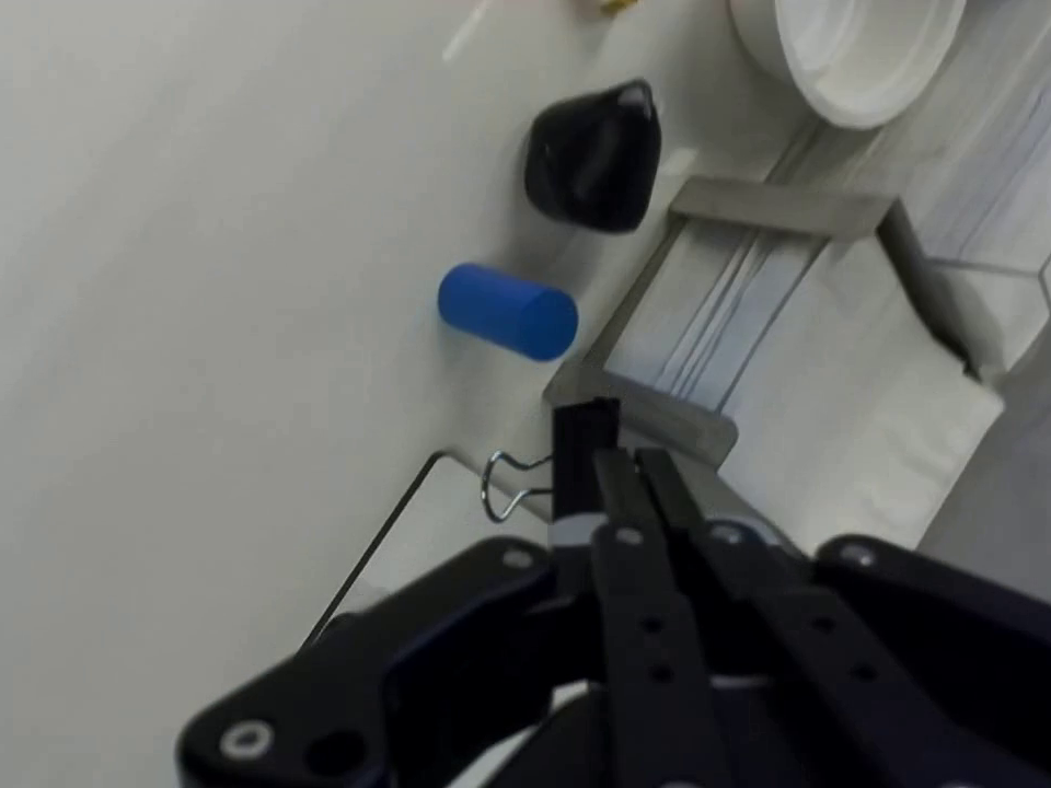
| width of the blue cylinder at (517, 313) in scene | 2.7 cm |
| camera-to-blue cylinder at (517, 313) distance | 30.5 cm |
